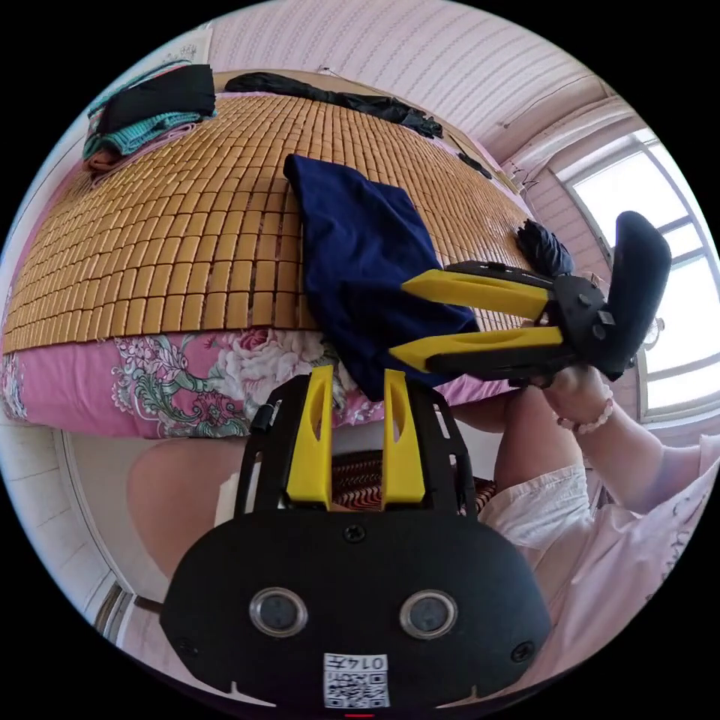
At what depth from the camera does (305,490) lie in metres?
0.061

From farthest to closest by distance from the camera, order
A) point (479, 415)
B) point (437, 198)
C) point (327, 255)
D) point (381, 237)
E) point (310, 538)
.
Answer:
point (479, 415)
point (437, 198)
point (381, 237)
point (327, 255)
point (310, 538)

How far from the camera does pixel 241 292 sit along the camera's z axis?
0.190m

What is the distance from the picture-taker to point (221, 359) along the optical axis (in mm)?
180

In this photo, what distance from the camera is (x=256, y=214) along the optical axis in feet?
0.674

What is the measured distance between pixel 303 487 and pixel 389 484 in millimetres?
28

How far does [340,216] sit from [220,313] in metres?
0.199

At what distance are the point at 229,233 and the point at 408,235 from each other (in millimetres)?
242

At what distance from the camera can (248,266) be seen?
19.6 cm

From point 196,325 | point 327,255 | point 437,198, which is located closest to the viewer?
point 196,325

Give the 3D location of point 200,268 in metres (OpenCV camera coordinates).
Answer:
(-0.179, -0.110, 0.176)

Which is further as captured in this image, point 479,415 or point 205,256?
point 479,415

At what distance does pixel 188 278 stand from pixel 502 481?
605 mm

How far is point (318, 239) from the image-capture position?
8.57 inches

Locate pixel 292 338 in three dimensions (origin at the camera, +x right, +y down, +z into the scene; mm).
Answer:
(-72, -30, 210)

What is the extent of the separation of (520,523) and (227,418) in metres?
0.412

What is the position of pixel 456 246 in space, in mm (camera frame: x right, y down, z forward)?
(191, -248, 365)

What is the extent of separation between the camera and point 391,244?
26.9 cm

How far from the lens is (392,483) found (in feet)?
0.208

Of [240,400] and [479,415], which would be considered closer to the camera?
[240,400]

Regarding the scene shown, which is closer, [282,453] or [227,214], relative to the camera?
[282,453]

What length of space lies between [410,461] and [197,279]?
256mm

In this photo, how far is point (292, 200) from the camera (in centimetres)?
22.8
